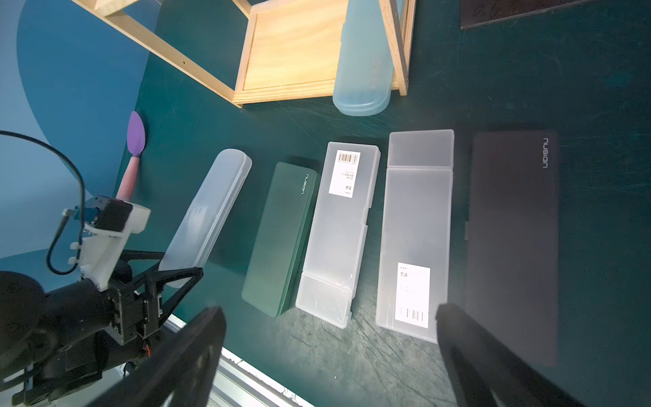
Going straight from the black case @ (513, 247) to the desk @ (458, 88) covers 18.1 cm.
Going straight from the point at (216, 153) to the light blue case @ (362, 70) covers 31.0 cm.
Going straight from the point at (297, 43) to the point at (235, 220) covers 29.6 cm.
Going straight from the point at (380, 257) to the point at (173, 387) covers 23.0 cm.
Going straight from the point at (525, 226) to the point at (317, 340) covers 26.7 cm.
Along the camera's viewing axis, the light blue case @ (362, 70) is 29.5 cm out.
